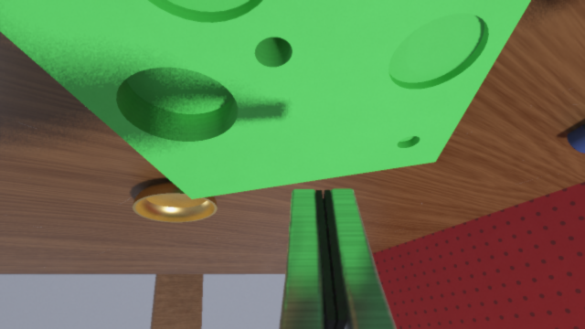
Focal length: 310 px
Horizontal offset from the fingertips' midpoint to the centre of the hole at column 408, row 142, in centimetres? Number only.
8
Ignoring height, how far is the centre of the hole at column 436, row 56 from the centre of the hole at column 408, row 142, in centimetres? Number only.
6
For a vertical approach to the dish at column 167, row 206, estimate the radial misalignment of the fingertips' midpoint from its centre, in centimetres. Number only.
15
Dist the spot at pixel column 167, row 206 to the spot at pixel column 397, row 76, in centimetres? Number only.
20
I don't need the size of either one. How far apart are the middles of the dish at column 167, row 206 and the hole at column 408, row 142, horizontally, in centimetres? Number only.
17
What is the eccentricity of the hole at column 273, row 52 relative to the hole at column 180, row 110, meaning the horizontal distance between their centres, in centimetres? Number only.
5
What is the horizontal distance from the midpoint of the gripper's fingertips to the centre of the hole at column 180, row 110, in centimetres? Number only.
5
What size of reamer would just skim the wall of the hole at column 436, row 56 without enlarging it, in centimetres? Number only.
4
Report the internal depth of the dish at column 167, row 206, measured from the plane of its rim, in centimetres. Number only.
1
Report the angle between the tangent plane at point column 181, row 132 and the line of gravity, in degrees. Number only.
0
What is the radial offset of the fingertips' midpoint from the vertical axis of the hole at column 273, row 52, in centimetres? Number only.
2
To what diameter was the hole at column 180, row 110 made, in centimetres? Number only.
5
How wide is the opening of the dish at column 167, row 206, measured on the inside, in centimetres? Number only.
6
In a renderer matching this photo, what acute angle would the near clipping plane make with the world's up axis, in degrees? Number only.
29
